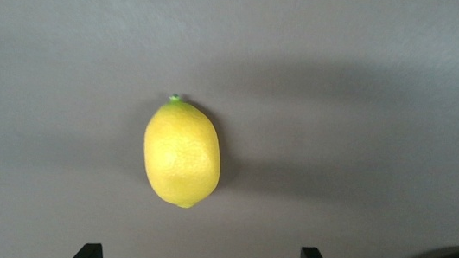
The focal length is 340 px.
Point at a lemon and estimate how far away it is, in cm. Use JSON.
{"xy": [181, 140], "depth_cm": 26.0}
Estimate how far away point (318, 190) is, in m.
0.320
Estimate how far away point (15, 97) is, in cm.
31.2
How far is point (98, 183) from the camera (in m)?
0.329
